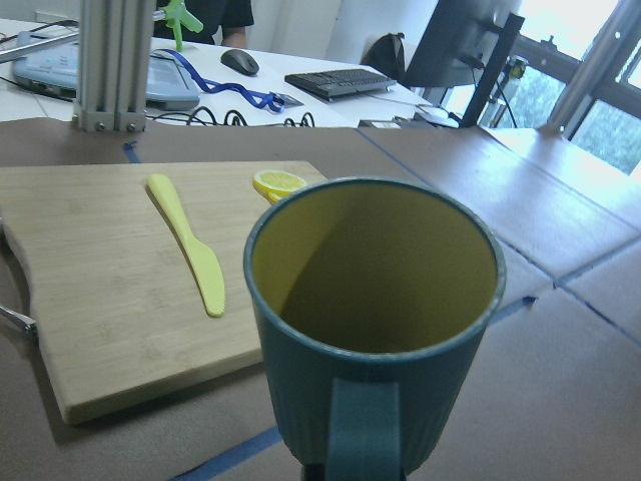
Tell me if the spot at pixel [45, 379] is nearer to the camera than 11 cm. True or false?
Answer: false
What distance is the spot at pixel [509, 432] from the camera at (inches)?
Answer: roughly 13.5 in
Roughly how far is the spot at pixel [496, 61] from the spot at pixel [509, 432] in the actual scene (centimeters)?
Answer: roughly 93.9 cm
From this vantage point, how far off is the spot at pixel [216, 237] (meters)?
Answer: roughly 0.390 m
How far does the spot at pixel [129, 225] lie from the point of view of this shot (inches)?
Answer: roughly 14.4 in
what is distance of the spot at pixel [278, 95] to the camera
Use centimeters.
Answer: roughly 106.9 cm
